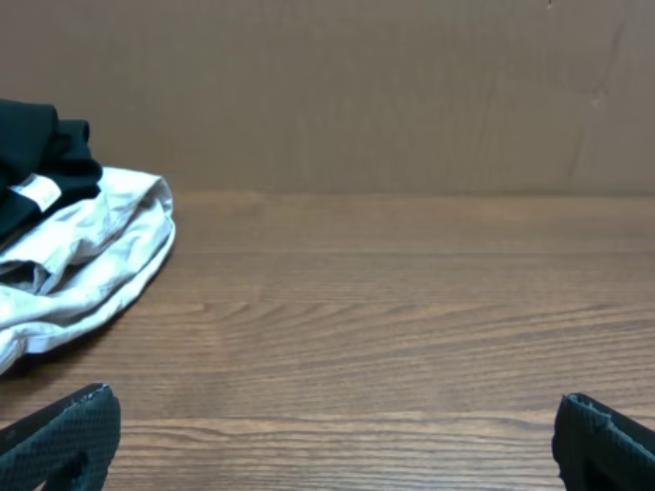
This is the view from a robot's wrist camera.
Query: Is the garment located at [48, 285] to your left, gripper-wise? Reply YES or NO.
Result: YES
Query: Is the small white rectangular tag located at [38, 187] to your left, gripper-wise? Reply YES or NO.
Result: YES
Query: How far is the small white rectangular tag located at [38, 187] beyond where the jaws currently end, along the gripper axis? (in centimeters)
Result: 24.8 cm
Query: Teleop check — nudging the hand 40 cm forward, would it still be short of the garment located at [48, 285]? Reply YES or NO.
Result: NO
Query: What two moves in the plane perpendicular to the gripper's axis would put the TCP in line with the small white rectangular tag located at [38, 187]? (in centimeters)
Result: left by 22.3 cm; down by 3.4 cm
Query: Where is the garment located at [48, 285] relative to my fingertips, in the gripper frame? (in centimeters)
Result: left by 20.4 cm; down by 8.9 cm; forward by 20.1 cm
